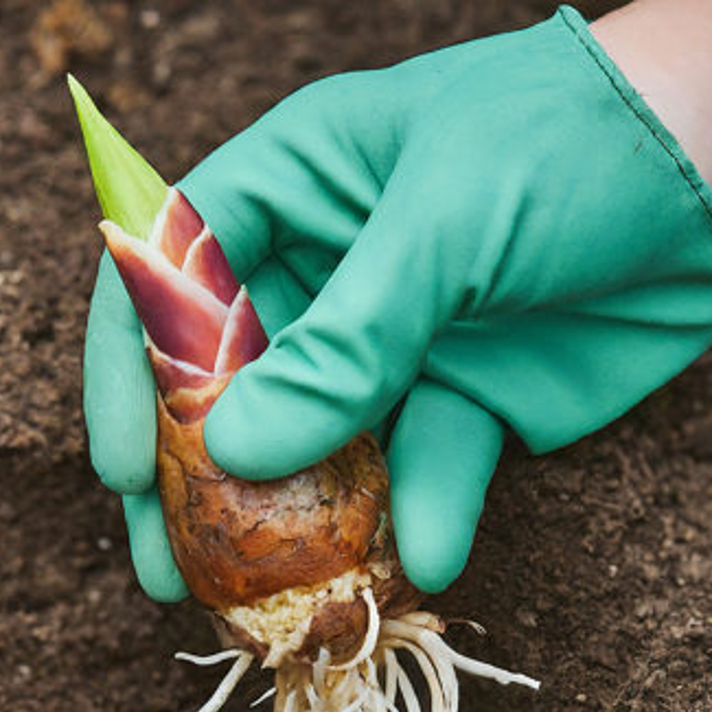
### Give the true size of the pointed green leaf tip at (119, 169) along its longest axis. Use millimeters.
37 mm

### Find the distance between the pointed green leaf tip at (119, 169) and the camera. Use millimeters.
350 mm

